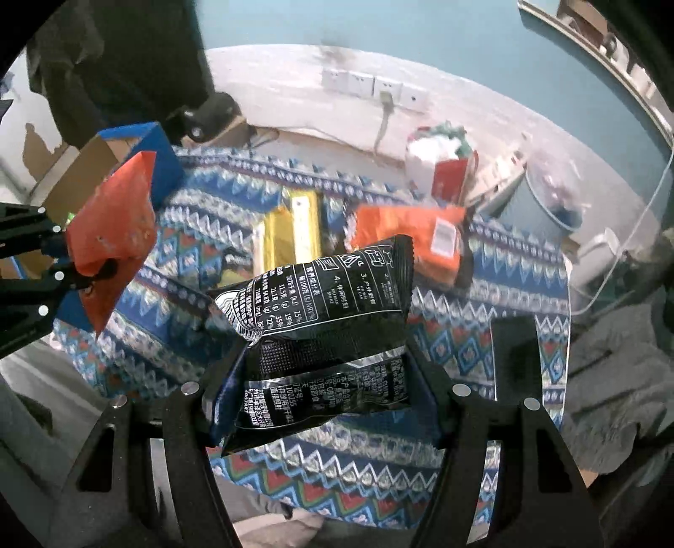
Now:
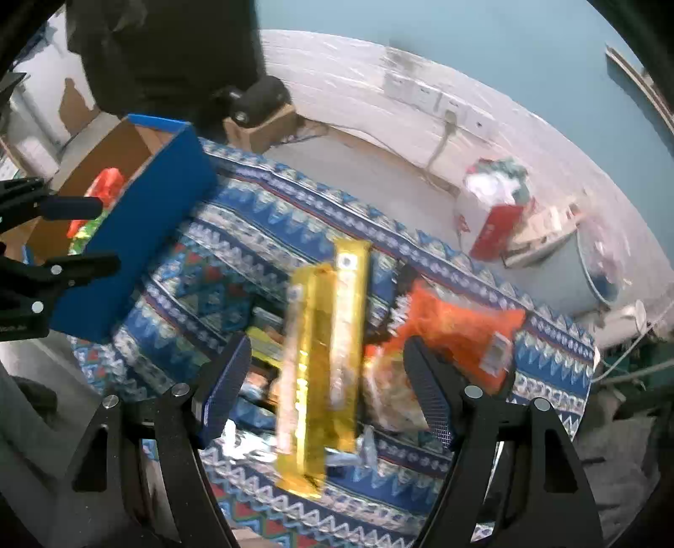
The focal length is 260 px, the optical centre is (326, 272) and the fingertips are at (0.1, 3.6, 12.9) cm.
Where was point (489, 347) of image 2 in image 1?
[436, 232]
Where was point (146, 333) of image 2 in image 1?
[131, 304]
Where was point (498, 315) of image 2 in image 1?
[437, 209]
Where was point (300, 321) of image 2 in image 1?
[264, 250]
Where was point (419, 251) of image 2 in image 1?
[363, 190]
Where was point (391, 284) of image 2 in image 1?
[342, 217]
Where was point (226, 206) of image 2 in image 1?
[193, 188]
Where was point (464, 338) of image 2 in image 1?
[409, 228]
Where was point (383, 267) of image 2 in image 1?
[334, 208]
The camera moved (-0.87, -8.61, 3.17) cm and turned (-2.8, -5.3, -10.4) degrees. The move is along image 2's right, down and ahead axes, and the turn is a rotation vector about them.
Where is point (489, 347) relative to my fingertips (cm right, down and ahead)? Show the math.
Match in image 1: (436, 232)
Lens distortion: too large to triangulate
Estimated depth ≈ 17.2 cm
Right of the camera ≈ 13.0 cm
Down from the camera ≈ 6.0 cm
Offset = (right, down, depth) − fingertips = (13.0, 6.0, 17.2) − (0.1, 3.6, 12.9) = (12.9, 2.4, 4.3) cm
Between the fingers? no
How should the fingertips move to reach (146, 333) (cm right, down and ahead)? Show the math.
Match in image 1: (131, 304)
Lens distortion: too large to triangulate
Estimated depth ≈ 24.5 cm
Right of the camera ≈ -21.1 cm
Down from the camera ≈ 7.1 cm
Offset = (right, down, depth) − fingertips = (-21.1, 7.1, 24.5) − (0.1, 3.6, 12.9) = (-21.2, 3.5, 11.6) cm
Between the fingers? no
